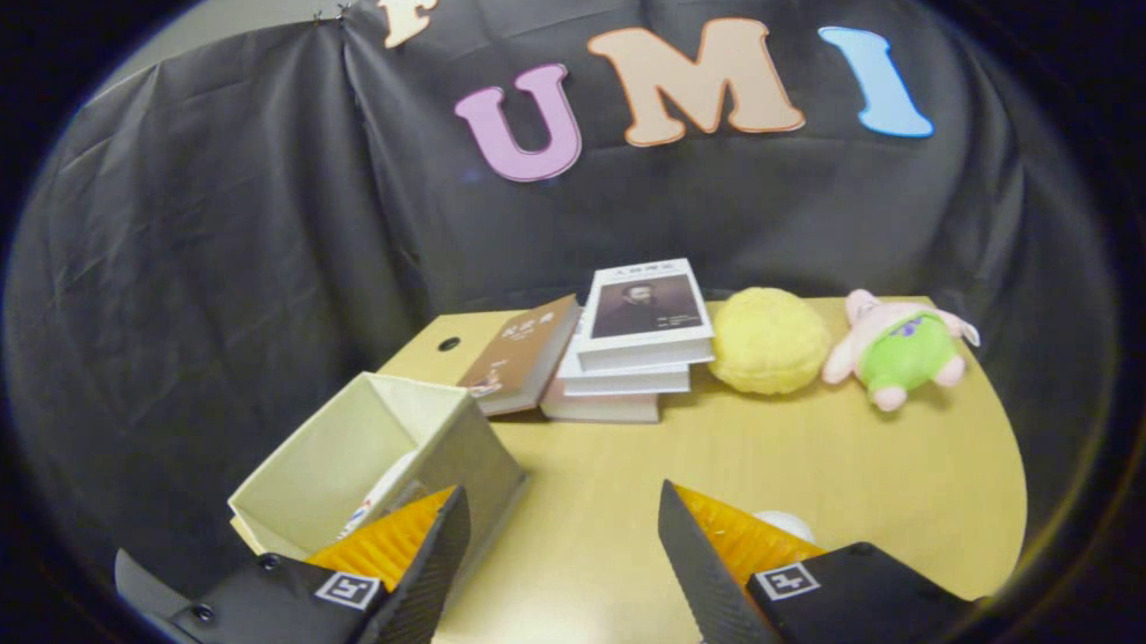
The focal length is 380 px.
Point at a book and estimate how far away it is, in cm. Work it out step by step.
Position in the image: (647, 324)
Edge pixels: (582, 320), (706, 309)
Span in the image = sqrt((706 - 582)^2 + (320 - 309)^2) = 124 px
Real span: about 16.4 cm
Depth = focal length * real span / span in the image = 380 * 16.4 / 124 = 50.3 cm
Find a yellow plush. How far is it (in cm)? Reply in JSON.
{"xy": [770, 335], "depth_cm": 40.7}
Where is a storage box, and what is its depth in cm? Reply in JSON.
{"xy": [396, 442], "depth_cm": 47.1}
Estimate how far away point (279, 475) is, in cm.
31.4
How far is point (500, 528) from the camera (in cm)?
37.3
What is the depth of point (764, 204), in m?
0.636
